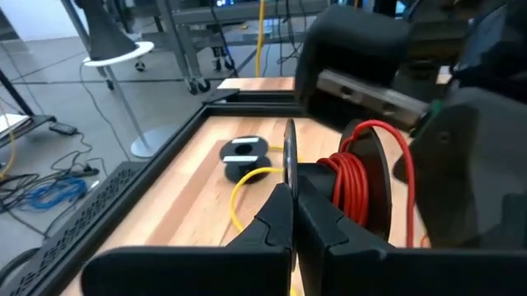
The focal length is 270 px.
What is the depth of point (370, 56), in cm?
10.1
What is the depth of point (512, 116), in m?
0.081
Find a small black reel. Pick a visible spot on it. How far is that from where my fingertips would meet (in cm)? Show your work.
Where the fingertips would meet: pixel (290, 197), depth ≈ 11.0 cm
Small black reel: pixel (242, 153), depth ≈ 36.3 cm
Forward = object depth − fingertip depth = 36.3 − 11.0 = 25.3 cm
Right of the fingertips ≈ -4.1 cm
Down from the fingertips ≈ -1.5 cm
Total distance = √(forward² + right² + down²) = √(25.3² + (-4.1)² + (-1.5)²) = 25.7 cm
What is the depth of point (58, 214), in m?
1.443
